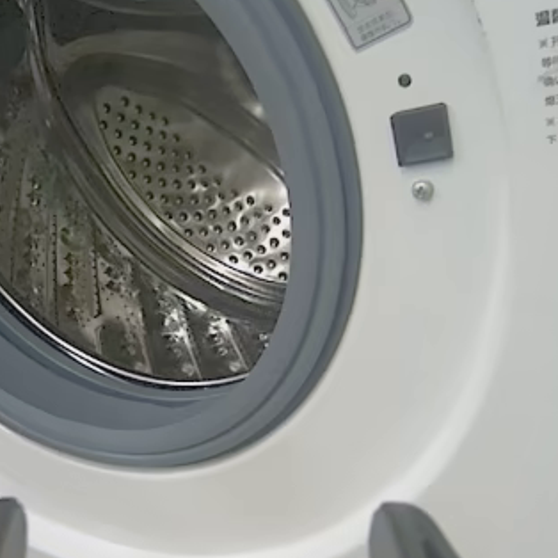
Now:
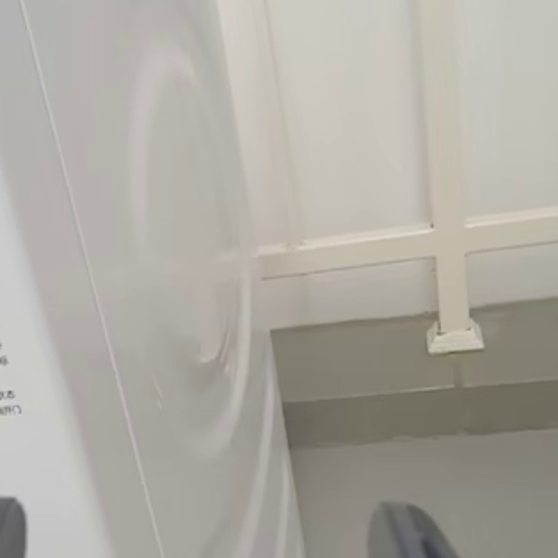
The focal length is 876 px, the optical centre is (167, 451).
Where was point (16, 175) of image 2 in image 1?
out of view
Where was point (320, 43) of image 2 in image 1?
out of view
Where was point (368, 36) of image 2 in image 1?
out of view
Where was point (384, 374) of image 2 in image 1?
out of view
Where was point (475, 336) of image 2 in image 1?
out of view
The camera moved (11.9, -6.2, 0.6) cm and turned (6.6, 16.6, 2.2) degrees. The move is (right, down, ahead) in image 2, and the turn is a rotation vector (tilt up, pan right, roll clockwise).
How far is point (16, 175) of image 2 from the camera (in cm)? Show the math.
In image 1: out of view, so can't triangulate
Depth ~ 29.8 cm
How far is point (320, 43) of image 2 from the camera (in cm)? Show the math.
In image 1: out of view, so can't triangulate
Depth ~ 109.6 cm
